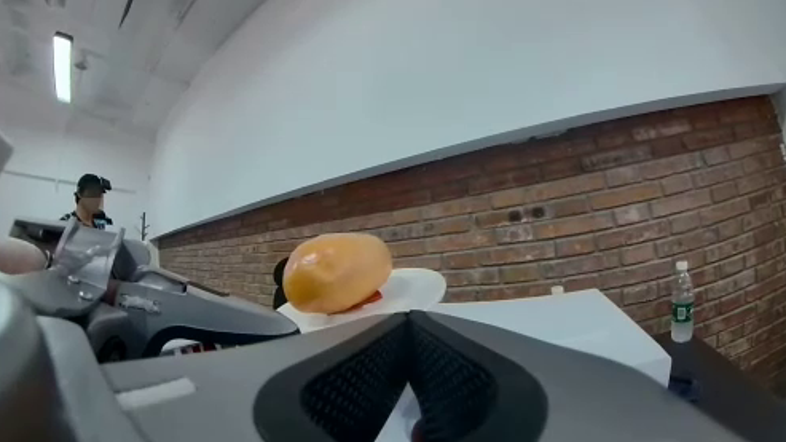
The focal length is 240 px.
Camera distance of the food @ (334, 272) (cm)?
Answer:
17.0 centimeters
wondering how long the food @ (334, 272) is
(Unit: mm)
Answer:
85 millimeters
